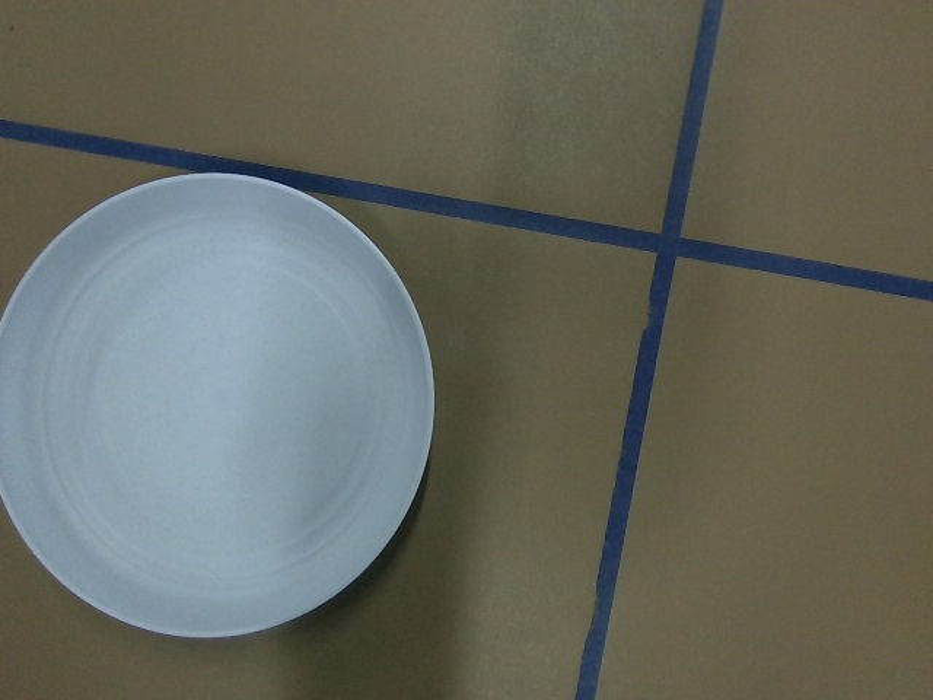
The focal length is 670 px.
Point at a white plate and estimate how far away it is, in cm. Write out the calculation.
Pixel: (219, 385)
Edge pixels: (216, 174), (216, 635)
Size in the image = 635 - 174 = 461 px
Physical size ≈ 22.7 cm
Depth = focal length · physical size / size in the image = 670 · 22.7 / 461 = 33.0 cm
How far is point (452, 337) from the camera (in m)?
0.357
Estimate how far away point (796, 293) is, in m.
0.348
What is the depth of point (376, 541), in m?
0.332
